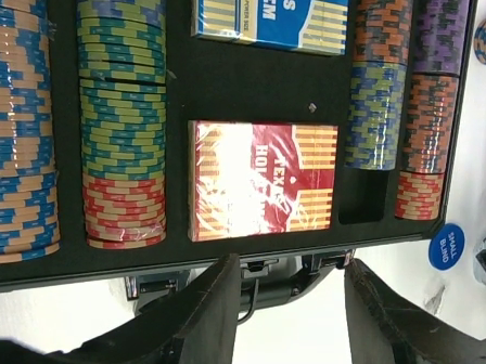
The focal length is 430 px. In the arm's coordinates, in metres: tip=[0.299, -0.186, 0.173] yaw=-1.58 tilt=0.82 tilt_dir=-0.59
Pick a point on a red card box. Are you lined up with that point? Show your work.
Red card box: at (263, 196)
Going straight down, the gripper lands at: (203, 219)
Error right in the image ≈ 0.036 m
Error up in the image ≈ 0.009 m
Image right, in the arm's axes = (cos(yaw), sin(yaw)) = (cos(-1.58), sin(-1.58)) = (-0.009, -1.000)
Image up, in the arm's axes = (-sin(yaw), cos(yaw)) = (1.000, -0.009)
Move = error right · image right + error up · image up = 0.036 · (-0.009, -1.000) + 0.009 · (1.000, -0.009) = (0.009, -0.036) m
Goal = tip + move = (0.299, -0.186) + (0.009, -0.036) = (0.308, -0.222) m
Distance to move = √(0.009² + (-0.036)²) = 0.037 m
Lined up (within 0.02 m)? 0.037 ≥ 0.02, so no
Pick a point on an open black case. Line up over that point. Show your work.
Open black case: at (262, 85)
Going straight down, the gripper lands at: (203, 219)
Error right in the image ≈ 0.038 m
Error up in the image ≈ 0.071 m
Image right, in the arm's axes = (cos(yaw), sin(yaw)) = (cos(-1.58), sin(-1.58)) = (-0.009, -1.000)
Image up, in the arm's axes = (-sin(yaw), cos(yaw)) = (1.000, -0.009)
Move = error right · image right + error up · image up = 0.038 · (-0.009, -1.000) + 0.071 · (1.000, -0.009) = (0.071, -0.039) m
Goal = tip + move = (0.299, -0.186) + (0.071, -0.039) = (0.370, -0.225) m
Distance to move = √(0.071² + (-0.039)²) = 0.081 m
Lined up before moving (within 0.02 m)? 0.081 ≥ 0.02, so no
